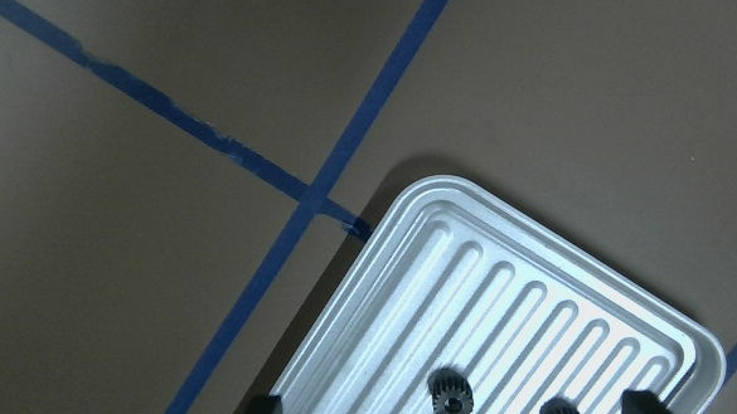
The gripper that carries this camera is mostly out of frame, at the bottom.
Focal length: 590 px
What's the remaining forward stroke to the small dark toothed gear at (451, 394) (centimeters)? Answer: 14.1 centimeters.
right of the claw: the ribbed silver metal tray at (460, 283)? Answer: Yep.
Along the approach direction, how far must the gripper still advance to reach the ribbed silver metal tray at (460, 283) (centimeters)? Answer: 14.6 centimeters.
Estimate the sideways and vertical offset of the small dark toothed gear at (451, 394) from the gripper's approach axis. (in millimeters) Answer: Right by 12 millimeters; down by 61 millimeters.
